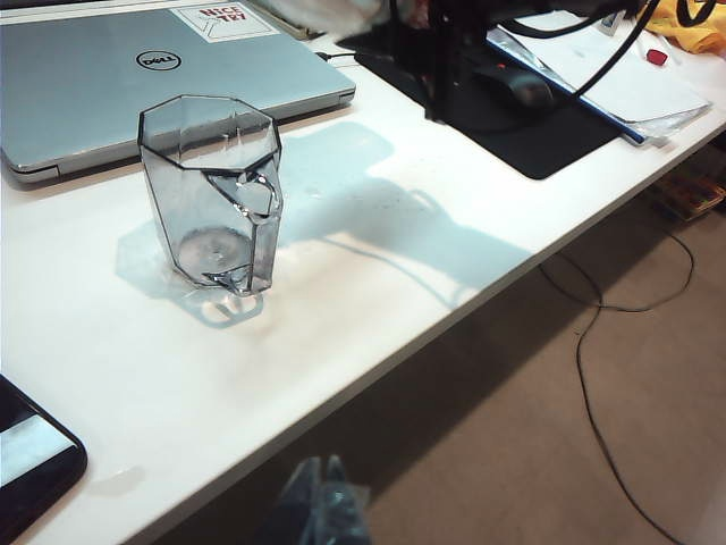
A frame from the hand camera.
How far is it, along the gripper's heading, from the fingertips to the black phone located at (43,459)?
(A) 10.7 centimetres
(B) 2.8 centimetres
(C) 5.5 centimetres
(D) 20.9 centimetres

A

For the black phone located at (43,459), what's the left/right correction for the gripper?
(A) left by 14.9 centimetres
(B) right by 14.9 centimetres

A

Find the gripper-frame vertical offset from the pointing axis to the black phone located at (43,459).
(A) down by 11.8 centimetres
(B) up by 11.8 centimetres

A

